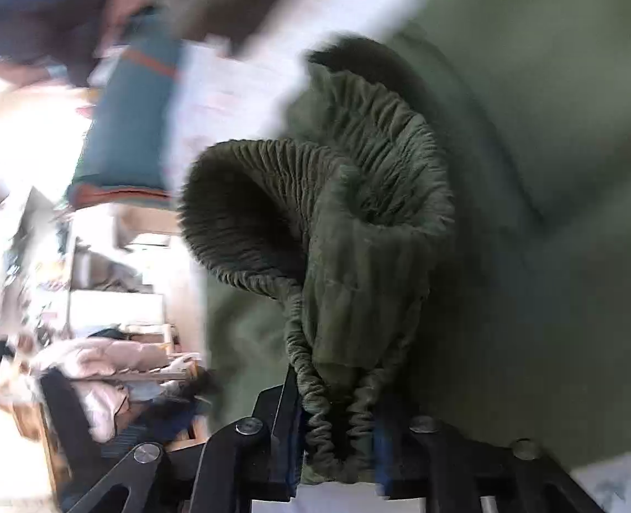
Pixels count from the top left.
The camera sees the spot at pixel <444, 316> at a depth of 15 cm.
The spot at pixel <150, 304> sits 258 cm from the camera.
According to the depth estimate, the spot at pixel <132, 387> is 136 cm from the camera.
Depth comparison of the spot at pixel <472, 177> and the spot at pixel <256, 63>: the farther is the spot at pixel <256, 63>.
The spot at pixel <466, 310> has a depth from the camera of 14 cm.
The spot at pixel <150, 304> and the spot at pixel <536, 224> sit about 289 cm from each other.
